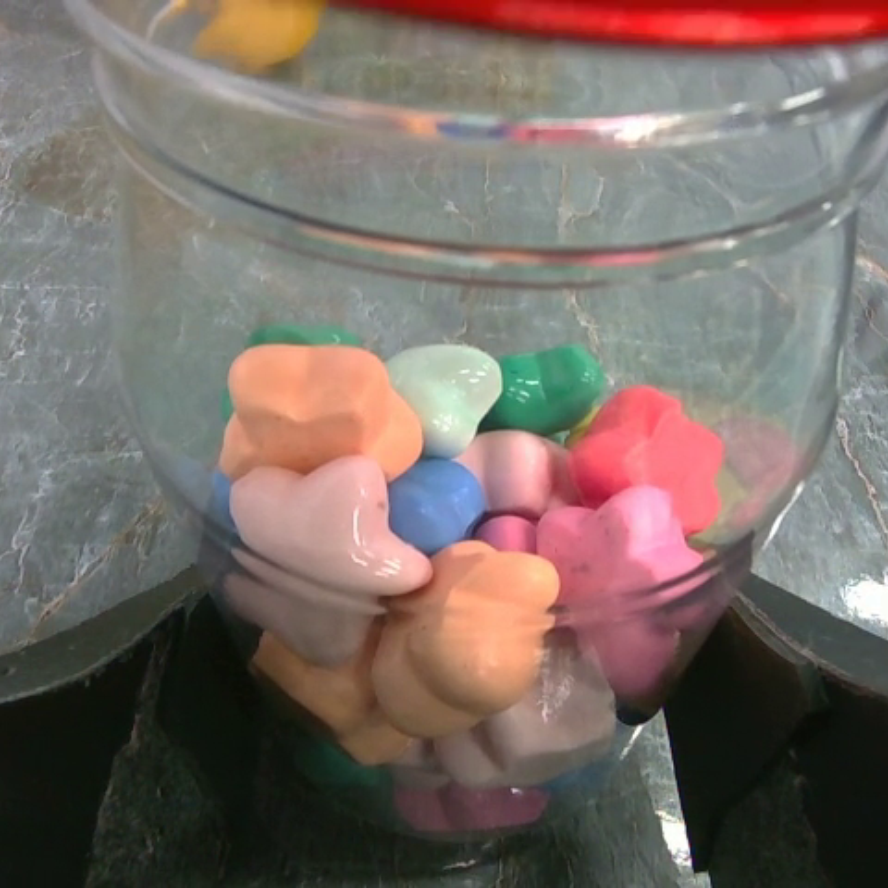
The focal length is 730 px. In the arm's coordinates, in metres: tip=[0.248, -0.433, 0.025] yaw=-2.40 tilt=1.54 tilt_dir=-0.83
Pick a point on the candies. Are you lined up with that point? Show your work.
Candies: at (448, 592)
Spot straight below the gripper: (458, 571)
Error right in the picture ~ -0.011 m
Error up in the picture ~ -0.042 m
Picture right, in the arm's axes = (cos(yaw), sin(yaw)) = (cos(-2.40), sin(-2.40)) = (-0.737, -0.675)
Picture up, in the arm's axes = (-sin(yaw), cos(yaw)) = (0.675, -0.737)
Move = error right * picture right + error up * picture up = -0.011 * (-0.737, -0.675) + (-0.042) * (0.675, -0.737) = (-0.020, 0.038) m
Target = tip + move = (0.248, -0.433) + (-0.020, 0.038) = (0.228, -0.395) m
Distance to move = sqrt((-0.020)**2 + 0.038**2) = 0.043 m
Lined up (within 0.02 m)? 0.043 >= 0.02, so no
